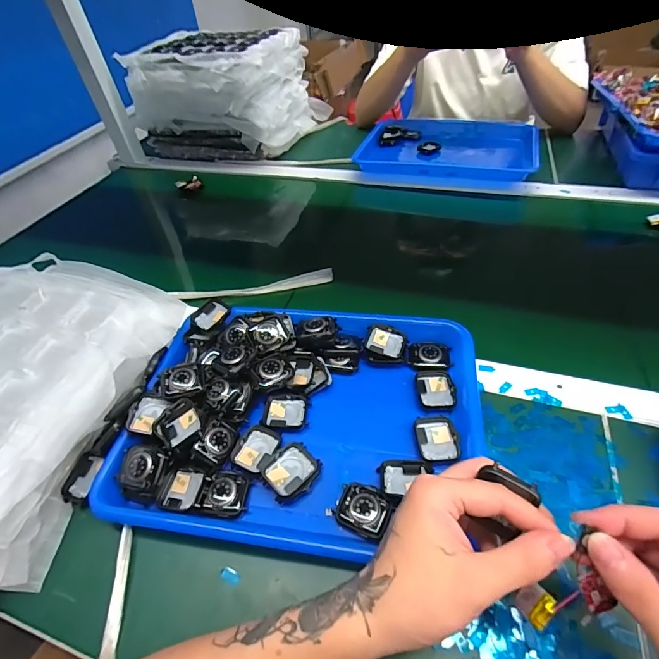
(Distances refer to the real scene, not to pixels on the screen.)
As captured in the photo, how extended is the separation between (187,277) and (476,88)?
86.9cm

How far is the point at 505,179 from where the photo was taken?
2.183 ft

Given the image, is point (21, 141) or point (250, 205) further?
point (21, 141)

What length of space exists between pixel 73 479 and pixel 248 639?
0.240 m

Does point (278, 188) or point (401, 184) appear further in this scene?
point (278, 188)

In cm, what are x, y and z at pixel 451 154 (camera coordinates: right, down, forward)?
(26.8, -38.3, 83.4)

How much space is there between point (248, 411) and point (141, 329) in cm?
14.8

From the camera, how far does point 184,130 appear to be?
0.809m

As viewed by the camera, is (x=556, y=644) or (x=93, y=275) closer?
(x=556, y=644)

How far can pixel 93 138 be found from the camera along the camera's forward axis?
1385 mm

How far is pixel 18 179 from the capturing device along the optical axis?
1.197m

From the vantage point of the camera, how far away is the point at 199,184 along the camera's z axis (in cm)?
75.7

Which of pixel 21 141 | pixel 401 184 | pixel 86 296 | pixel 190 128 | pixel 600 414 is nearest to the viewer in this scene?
pixel 600 414

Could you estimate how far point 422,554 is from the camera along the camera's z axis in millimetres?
210

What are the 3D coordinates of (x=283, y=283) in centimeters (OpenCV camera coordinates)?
(-6.6, -6.5, 54.2)

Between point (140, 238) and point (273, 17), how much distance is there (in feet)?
5.598

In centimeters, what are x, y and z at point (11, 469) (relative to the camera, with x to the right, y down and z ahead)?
(-24.7, 10.9, 29.5)

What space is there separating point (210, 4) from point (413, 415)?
83.22 inches

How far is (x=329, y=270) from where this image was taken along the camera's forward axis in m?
0.535

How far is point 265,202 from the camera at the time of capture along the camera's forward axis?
2.806ft

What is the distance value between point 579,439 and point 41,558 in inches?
18.87

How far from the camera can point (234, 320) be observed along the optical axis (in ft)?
1.428

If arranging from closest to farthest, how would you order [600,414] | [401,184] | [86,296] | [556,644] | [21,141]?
[556,644] → [600,414] → [86,296] → [401,184] → [21,141]
